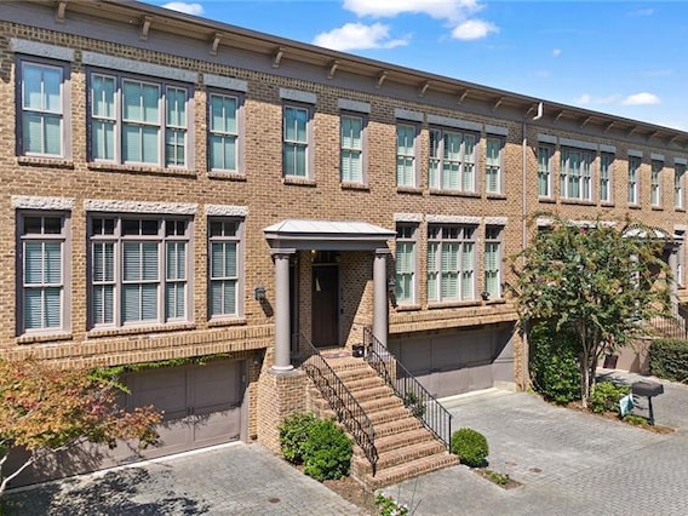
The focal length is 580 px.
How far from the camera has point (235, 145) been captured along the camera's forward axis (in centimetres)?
1300

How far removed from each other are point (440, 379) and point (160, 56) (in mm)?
11721

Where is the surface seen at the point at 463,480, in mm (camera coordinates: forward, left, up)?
(11384, -2316, -4319)

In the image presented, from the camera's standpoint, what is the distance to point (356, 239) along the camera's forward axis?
14.0 meters

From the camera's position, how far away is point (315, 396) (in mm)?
12794

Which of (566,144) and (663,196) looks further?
(663,196)

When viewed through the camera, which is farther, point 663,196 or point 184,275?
point 663,196

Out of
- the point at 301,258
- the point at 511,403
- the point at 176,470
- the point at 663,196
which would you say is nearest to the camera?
the point at 176,470

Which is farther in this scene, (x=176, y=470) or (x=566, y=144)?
(x=566, y=144)

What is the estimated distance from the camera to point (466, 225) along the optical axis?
17511 millimetres

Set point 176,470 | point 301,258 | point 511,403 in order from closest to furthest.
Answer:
point 176,470, point 301,258, point 511,403

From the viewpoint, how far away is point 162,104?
12.0 m

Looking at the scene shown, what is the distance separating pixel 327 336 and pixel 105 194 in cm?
680

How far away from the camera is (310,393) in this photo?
12.9 metres

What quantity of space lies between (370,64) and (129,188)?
6787 millimetres

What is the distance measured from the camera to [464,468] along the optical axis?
12.0 m

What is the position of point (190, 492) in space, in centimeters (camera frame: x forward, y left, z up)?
(1059, 280, -428)

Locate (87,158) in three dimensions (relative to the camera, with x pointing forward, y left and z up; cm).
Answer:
(1107, 491, 192)

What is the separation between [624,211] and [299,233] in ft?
47.5

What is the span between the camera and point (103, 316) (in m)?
11.4

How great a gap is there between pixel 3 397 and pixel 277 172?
768 centimetres

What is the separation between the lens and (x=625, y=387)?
17209mm

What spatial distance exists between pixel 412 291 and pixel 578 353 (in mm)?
5670
